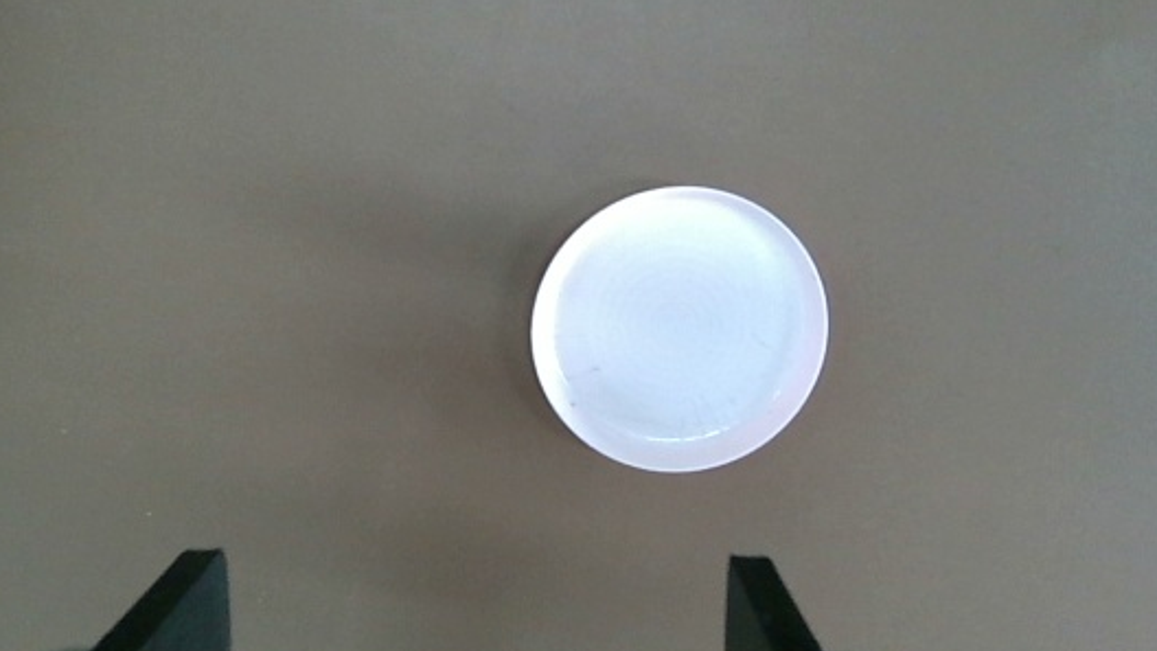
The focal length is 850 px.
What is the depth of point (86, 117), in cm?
51.9
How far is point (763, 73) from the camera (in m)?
0.51
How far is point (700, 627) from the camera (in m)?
0.59
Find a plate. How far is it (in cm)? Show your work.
Location: (680, 312)
Endpoints: (531, 328), (827, 328)
Apparent span = 827 - 531 = 296 px
Actual span ≈ 18.5 cm
Depth = focal length · actual span / apparent span = 850 · 18.5 / 296 = 53.1 cm
